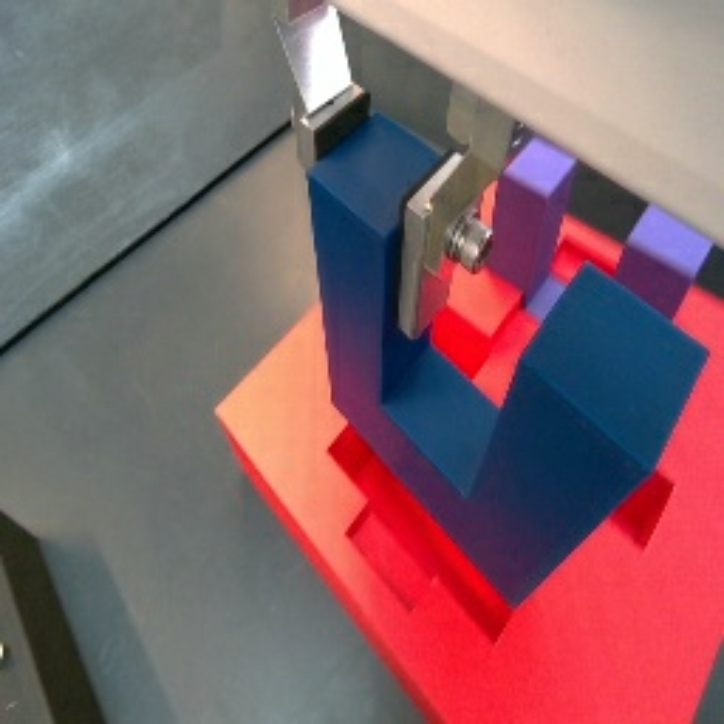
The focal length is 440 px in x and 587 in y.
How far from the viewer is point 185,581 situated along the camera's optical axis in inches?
10.34

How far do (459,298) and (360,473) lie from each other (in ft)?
0.33

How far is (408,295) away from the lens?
134mm

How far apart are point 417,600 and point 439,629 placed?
17 mm

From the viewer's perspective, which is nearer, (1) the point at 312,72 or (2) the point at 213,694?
(1) the point at 312,72

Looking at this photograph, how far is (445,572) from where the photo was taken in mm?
240

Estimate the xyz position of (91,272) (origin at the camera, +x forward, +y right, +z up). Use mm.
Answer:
(391, -234, 59)

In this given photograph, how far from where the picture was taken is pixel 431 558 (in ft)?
0.80

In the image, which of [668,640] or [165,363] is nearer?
[668,640]

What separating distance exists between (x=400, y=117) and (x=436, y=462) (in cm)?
36.1

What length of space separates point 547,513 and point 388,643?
0.09m

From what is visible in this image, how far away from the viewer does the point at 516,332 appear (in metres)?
0.27

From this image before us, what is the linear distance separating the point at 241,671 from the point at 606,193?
14.30 inches

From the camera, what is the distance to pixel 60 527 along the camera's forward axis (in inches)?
11.30

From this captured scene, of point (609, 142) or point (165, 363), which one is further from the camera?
point (165, 363)

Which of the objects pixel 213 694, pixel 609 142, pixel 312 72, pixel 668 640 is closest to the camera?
pixel 609 142

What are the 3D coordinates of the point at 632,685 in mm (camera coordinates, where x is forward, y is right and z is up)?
(170, 108, -95)

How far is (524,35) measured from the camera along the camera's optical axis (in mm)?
66

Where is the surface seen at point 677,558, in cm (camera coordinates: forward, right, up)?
(19.0, 14.1, -6.4)

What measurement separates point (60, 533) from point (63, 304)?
171mm

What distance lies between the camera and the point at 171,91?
42.7 cm

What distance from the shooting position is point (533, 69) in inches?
2.61

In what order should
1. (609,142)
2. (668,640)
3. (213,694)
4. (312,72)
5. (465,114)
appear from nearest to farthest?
(609,142) → (465,114) → (312,72) → (668,640) → (213,694)
